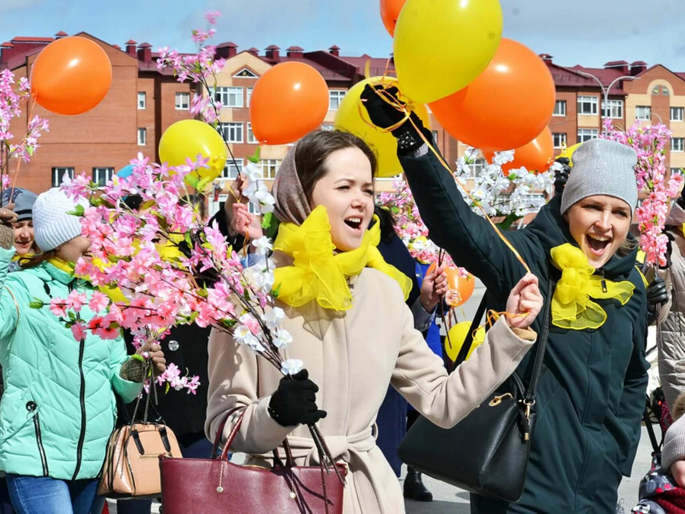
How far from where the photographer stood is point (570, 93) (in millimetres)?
73319

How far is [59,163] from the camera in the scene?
63435 mm

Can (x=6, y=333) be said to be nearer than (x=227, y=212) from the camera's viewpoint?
Yes

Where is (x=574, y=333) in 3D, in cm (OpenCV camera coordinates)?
(79, 26, 369)

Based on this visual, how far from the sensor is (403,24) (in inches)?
141

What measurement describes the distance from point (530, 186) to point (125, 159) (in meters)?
59.4

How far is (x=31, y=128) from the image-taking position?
8463mm

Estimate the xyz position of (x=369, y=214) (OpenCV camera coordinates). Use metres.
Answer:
(0.08, -0.12, 3.14)

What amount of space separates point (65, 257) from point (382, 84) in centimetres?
170

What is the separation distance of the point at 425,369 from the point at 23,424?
1.91 meters

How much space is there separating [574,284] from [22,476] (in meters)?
2.29

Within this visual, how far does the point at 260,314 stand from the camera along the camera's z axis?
9.05 feet

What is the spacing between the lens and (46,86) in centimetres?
751

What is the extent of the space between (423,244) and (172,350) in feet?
8.91

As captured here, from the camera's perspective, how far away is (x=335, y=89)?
67704mm

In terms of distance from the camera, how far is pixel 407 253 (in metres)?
6.16

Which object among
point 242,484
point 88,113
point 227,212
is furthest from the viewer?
point 88,113

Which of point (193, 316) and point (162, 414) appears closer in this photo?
point (193, 316)

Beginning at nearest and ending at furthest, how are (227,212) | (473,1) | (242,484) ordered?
(242,484) < (473,1) < (227,212)

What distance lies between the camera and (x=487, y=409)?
3561 millimetres

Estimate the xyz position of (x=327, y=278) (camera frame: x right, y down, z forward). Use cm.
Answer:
(-4, 6, 291)

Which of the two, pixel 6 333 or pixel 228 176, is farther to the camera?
pixel 228 176

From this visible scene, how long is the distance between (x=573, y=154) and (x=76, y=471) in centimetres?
233
